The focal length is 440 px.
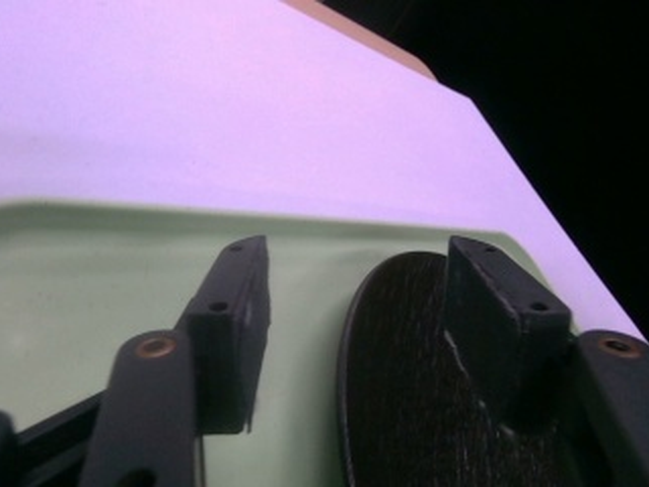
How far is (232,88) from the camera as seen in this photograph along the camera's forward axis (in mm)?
243

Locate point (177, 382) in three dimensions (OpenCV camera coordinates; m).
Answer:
(-0.020, 0.019, 0.060)

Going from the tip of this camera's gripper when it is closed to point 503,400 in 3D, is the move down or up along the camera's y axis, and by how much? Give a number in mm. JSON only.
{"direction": "down", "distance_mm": 19}

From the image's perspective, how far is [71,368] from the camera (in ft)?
0.36

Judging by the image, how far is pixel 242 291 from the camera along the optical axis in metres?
0.08

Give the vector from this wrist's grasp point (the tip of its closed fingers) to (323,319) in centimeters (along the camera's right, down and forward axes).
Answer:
(-0.8, 2.4, 6.8)

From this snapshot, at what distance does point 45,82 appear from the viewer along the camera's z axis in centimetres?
16.1

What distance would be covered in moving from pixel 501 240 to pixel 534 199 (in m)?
0.22

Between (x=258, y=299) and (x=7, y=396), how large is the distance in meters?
0.07

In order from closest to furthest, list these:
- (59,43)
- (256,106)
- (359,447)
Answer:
1. (359,447)
2. (59,43)
3. (256,106)

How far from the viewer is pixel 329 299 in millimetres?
191

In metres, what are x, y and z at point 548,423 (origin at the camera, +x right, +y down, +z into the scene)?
(0.038, 0.030, 0.075)

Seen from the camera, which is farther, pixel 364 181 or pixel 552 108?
pixel 552 108

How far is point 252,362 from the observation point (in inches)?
3.29

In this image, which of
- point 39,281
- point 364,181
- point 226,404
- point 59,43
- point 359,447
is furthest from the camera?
point 364,181

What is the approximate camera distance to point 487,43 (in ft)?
4.02

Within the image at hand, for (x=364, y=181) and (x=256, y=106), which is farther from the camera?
(x=364, y=181)

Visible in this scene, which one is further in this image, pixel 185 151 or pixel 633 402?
pixel 185 151

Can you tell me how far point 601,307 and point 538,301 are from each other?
0.47 m

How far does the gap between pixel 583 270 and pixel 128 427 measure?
1.780 feet

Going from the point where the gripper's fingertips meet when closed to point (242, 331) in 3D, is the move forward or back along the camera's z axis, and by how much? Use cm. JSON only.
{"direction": "back", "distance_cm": 3.7}

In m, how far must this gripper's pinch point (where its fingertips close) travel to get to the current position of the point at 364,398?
0.06

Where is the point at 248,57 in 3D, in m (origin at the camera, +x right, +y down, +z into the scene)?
(-0.047, -0.115, 0.272)

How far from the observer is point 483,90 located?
1227mm

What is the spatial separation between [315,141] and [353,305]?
0.13 metres

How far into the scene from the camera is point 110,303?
0.13 m

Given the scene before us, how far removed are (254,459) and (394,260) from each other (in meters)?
0.10
